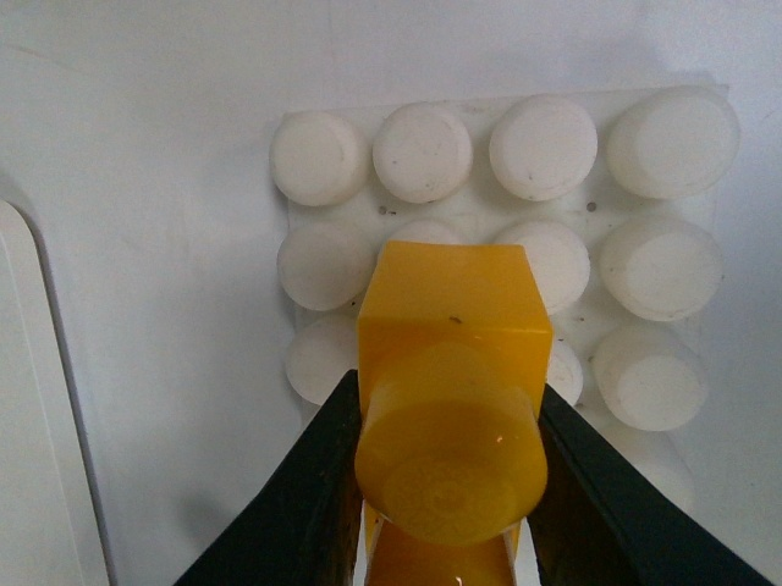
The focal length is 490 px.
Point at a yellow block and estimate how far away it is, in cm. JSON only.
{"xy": [455, 326], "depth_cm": 7.8}
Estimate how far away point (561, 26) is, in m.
0.133
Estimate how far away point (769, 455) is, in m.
0.147
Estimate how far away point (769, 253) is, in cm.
13.5
